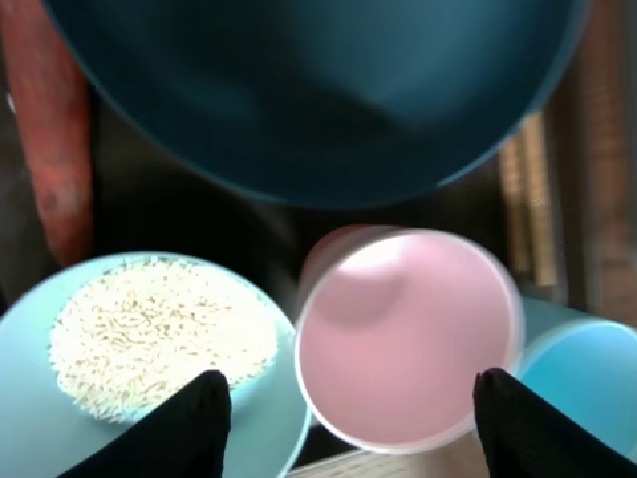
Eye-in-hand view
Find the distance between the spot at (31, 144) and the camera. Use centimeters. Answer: 17.3 cm
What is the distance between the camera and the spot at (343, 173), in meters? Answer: 0.182 m
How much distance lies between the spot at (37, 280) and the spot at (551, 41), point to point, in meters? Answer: 0.241 m
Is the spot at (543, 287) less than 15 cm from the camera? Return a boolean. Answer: false
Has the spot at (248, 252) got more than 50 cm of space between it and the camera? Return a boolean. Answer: false
